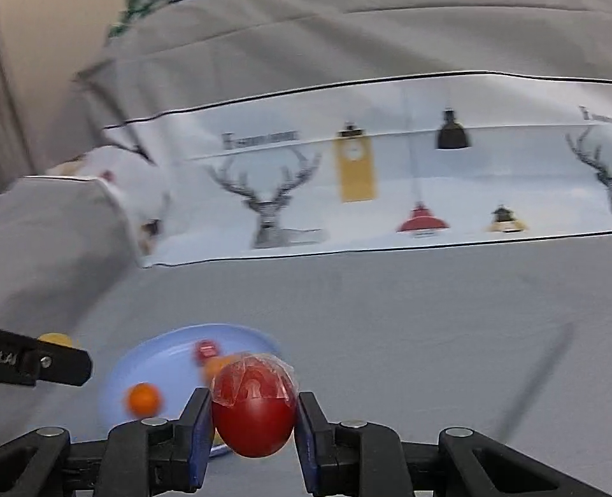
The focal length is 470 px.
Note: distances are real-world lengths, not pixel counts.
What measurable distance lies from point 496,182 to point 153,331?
58.6cm

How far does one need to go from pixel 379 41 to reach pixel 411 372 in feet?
1.739

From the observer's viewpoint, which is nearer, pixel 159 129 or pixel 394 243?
pixel 394 243

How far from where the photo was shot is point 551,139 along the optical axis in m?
0.707

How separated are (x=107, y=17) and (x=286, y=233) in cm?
67.9

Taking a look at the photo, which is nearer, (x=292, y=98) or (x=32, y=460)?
(x=32, y=460)

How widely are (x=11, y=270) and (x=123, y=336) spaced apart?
0.576 ft

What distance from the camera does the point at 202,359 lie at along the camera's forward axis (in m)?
0.515

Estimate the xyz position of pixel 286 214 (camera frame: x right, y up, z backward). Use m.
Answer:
(-0.033, 0.059, -0.812)

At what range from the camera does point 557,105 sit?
0.688 meters

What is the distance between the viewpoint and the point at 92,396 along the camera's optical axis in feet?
1.585

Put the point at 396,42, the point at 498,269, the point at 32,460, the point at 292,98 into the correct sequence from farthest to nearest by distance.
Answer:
1. the point at 292,98
2. the point at 396,42
3. the point at 498,269
4. the point at 32,460

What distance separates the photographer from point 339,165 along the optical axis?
798 millimetres

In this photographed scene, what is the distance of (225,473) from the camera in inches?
15.10

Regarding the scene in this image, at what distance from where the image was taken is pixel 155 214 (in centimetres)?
80.3

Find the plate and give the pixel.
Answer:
(120, 378)

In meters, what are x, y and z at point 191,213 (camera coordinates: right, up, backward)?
(-0.204, 0.064, -0.836)

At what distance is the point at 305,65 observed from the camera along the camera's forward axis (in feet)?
2.509
